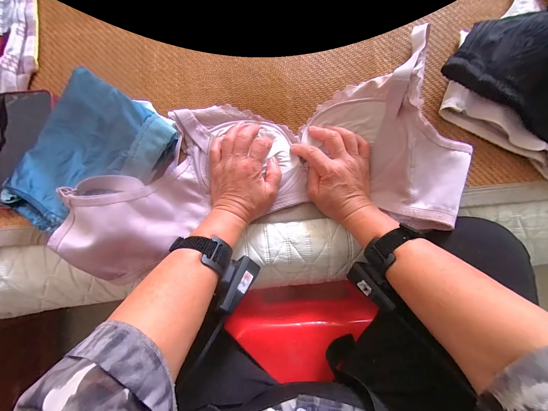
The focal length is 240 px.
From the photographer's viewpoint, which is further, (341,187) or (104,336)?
(341,187)

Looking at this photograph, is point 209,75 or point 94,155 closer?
point 94,155

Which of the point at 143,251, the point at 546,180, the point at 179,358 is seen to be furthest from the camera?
the point at 546,180

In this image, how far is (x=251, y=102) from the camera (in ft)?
1.137

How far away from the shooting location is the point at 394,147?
0.313 m

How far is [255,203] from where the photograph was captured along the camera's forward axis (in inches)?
12.41

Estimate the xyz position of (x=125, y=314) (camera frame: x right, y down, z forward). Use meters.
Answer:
(-0.119, 0.088, 0.195)

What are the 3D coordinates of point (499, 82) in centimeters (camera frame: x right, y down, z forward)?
(27.8, -15.1, 29.8)

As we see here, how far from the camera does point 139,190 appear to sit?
0.287m

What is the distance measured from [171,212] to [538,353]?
0.363 m

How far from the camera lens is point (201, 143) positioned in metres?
0.336

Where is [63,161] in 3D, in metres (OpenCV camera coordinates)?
(-0.255, -0.053, 0.294)

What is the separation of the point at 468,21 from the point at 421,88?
117 millimetres

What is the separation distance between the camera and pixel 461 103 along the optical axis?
31.2 centimetres

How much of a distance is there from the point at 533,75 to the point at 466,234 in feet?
0.676

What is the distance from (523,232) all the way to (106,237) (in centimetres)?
54.3

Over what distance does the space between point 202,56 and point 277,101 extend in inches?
4.87

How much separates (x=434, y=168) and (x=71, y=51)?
0.531m

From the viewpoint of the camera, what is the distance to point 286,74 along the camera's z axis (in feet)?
1.115

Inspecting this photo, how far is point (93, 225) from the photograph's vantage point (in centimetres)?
25.8

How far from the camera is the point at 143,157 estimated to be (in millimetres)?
290

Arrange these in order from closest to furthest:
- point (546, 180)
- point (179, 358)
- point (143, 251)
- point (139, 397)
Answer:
1. point (139, 397)
2. point (179, 358)
3. point (143, 251)
4. point (546, 180)

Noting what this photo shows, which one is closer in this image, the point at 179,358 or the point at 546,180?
the point at 179,358
